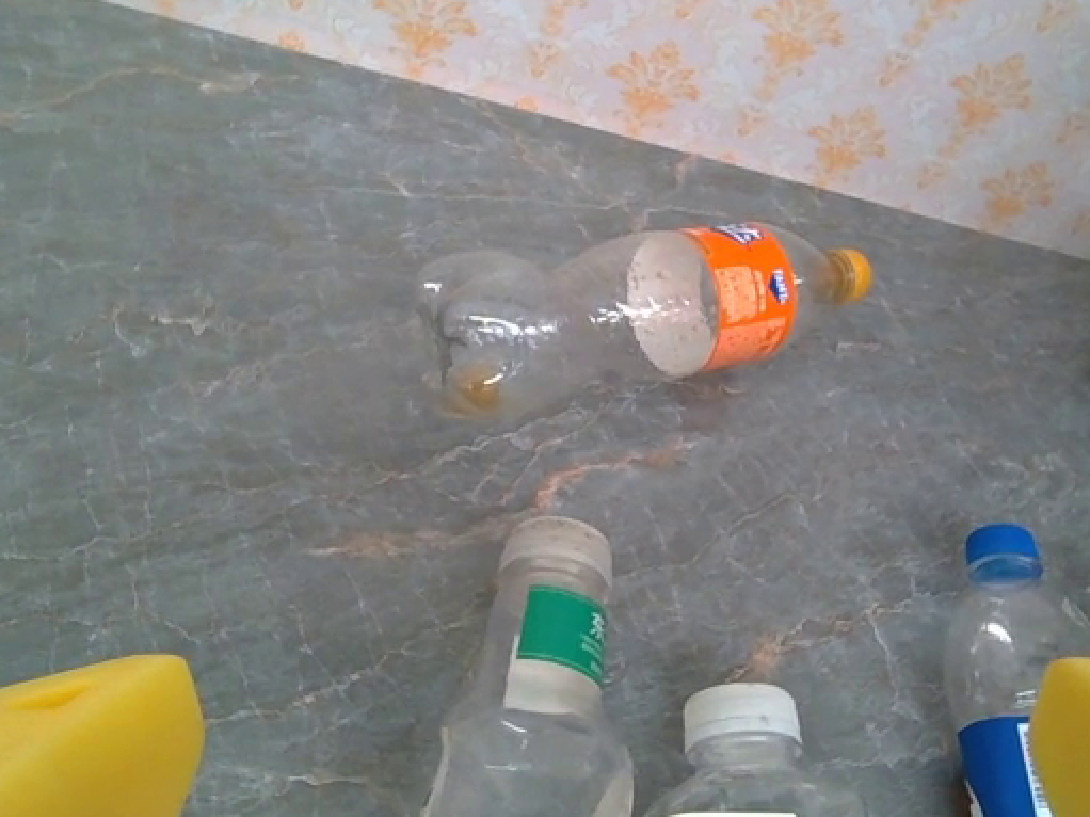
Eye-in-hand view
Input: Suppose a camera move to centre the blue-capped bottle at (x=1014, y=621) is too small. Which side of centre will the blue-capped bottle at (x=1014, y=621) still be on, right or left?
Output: Right.
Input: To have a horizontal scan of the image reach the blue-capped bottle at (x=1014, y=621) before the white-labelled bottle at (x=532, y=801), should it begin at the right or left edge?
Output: Right.
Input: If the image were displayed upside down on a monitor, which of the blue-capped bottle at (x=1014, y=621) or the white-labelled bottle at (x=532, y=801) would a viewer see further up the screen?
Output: The white-labelled bottle.
